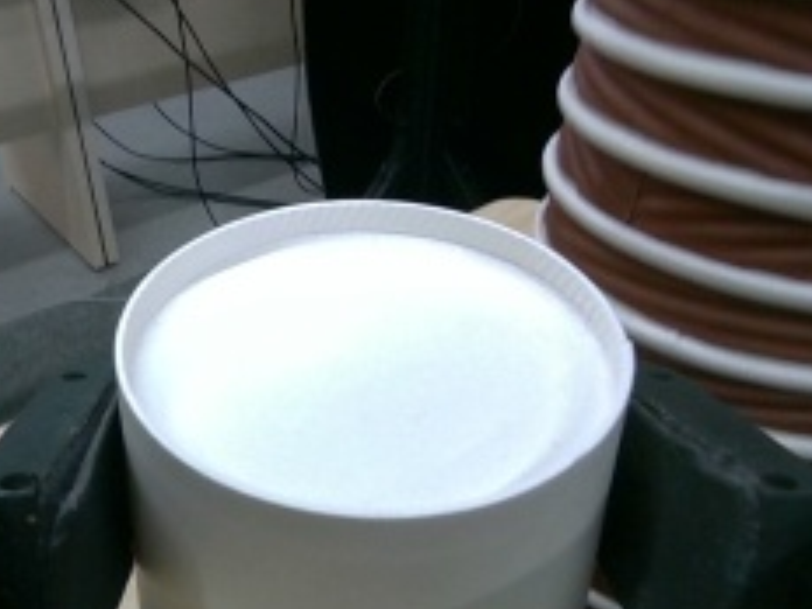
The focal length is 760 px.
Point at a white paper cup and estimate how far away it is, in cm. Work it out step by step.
Location: (376, 358)
Edge pixels: (134, 484), (607, 484)
Apparent size = 607 - 134 = 473 px
Actual size ≈ 5.0 cm
Depth = focal length * actual size / apparent size = 760 * 5.0 / 473 = 8.0 cm
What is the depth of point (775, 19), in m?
0.098
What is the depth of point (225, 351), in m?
0.088
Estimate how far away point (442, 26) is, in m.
1.159
